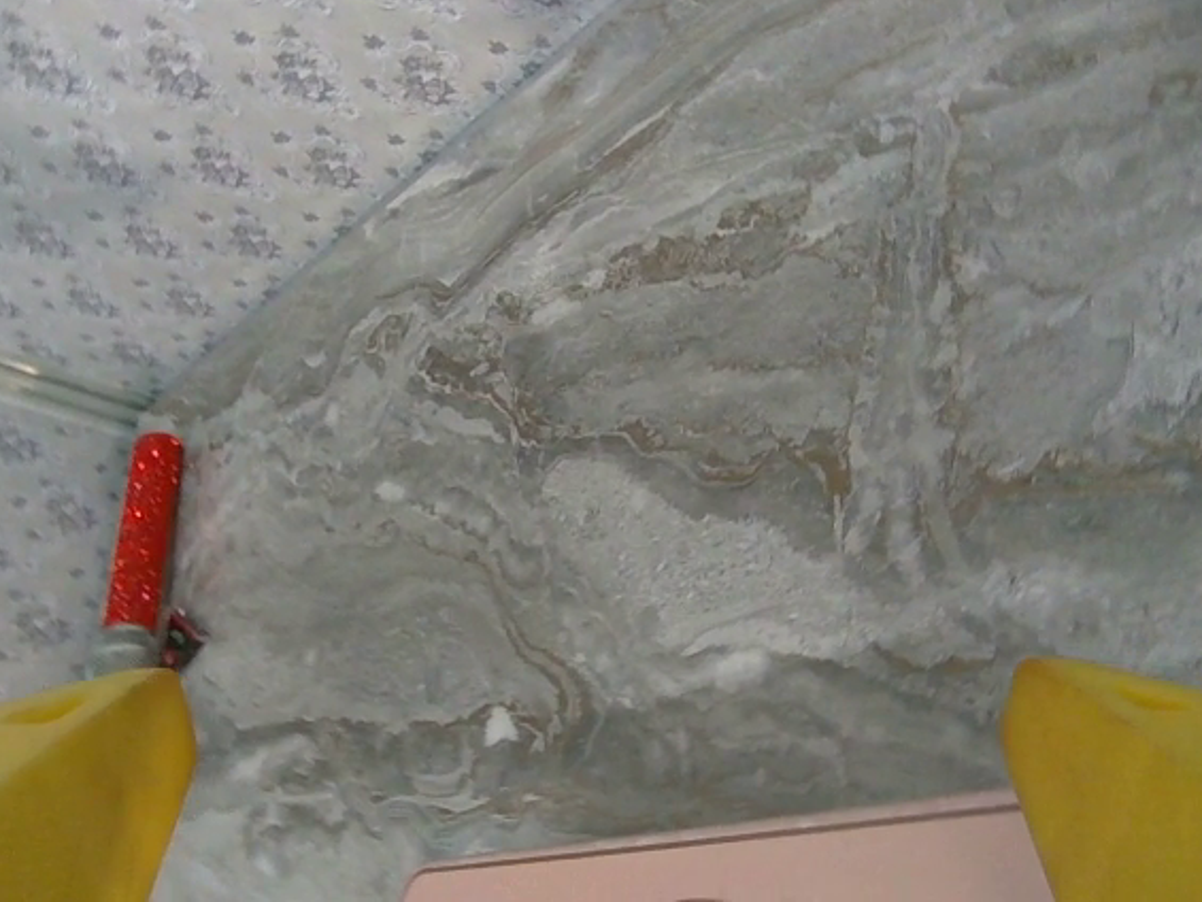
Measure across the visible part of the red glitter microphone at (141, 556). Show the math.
Real span ≈ 4.1 cm
Edge pixels: (116, 551), (168, 562)
Span in pixels = √((168 - 116)² + (562 - 551)²) = 53 px
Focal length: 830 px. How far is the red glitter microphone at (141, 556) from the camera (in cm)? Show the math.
Depth = focal length × real span / span in pixels = 830 × 4.1 / 53 = 64.2 cm
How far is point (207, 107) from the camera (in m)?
0.61
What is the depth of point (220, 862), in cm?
50.6
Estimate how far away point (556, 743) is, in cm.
36.7
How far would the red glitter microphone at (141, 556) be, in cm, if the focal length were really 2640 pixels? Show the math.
Depth = focal length × real span / span in pixels = 2640 × 4.1 / 53 = 204.2 cm
